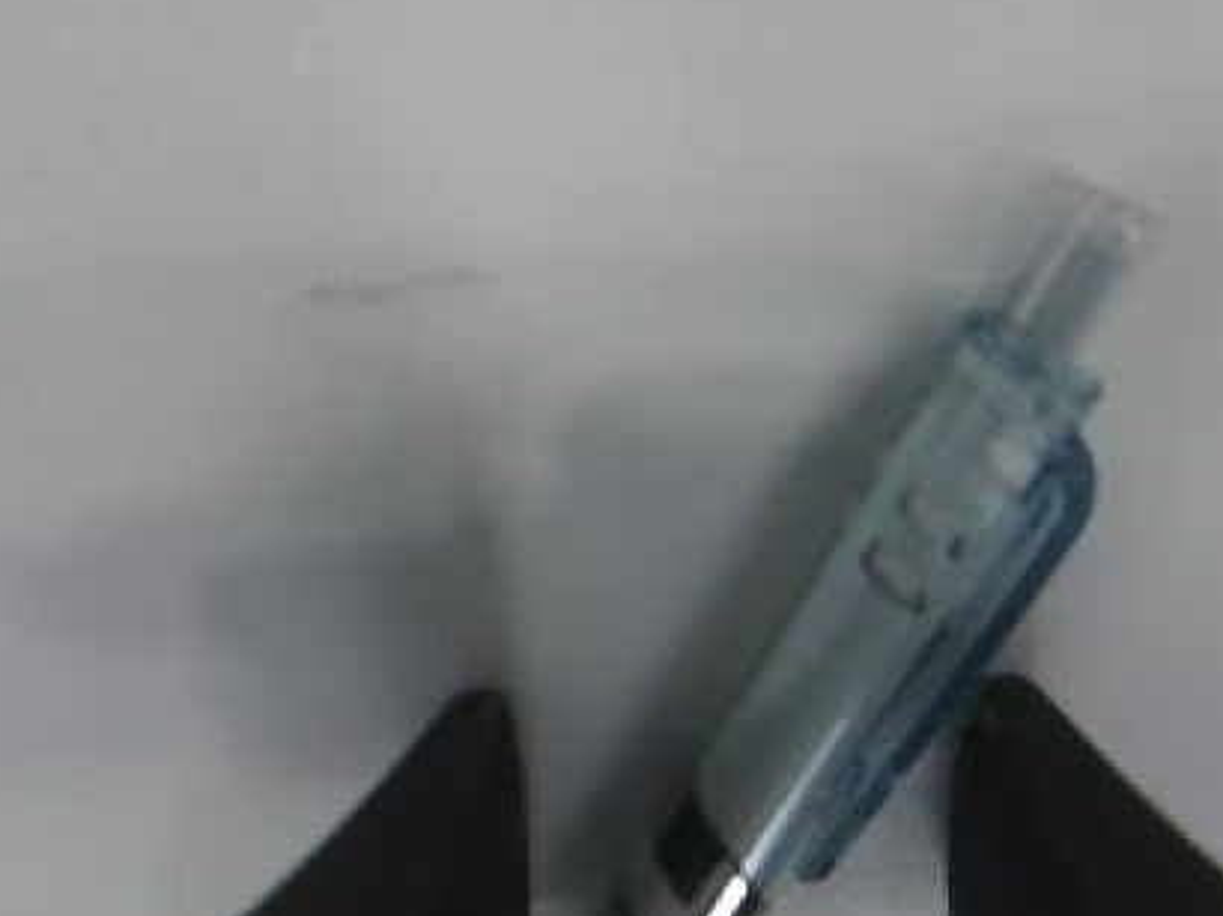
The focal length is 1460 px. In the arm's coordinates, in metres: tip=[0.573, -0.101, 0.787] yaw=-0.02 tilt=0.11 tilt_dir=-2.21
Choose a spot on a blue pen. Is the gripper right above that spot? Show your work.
Blue pen: pixel (896, 631)
Where the gripper would land: (732, 731)
Error right in the image ≈ 0.013 m
Error up in the image ≈ 0.017 m
Image right, in the arm's axes = (cos(yaw), sin(yaw)) = (cos(-0.02), sin(-0.02)) = (1.000, -0.020)
Image up, in the arm's axes = (-sin(yaw), cos(yaw)) = (0.020, 1.000)
Move = error right * image right + error up * image up = 0.013 * (1.000, -0.020) + 0.017 * (0.020, 1.000) = (0.013, 0.017) m
Target = tip + move = (0.573, -0.101) + (0.013, 0.017) = (0.586, -0.084) m
Distance to move = sqrt(0.013^2 + 0.017^2) = 0.021 m
Lined up (within 0.02 m)? 0.021 >= 0.02, so no
